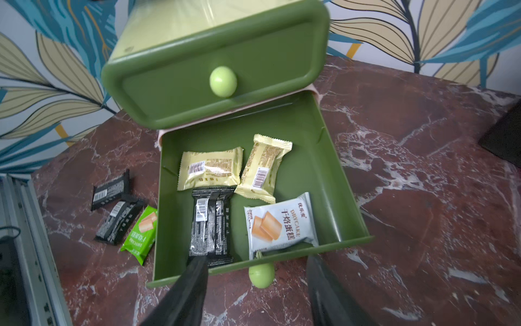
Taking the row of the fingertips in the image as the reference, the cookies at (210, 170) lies above it.
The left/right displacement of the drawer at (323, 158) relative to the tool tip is 8 centimeters right.
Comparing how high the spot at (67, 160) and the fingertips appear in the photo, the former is higher.
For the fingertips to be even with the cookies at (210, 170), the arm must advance 14 centimeters.
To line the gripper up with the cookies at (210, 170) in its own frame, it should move 6 centimeters left and 3 centimeters down.
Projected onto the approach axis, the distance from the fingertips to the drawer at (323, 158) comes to 15 centimeters.
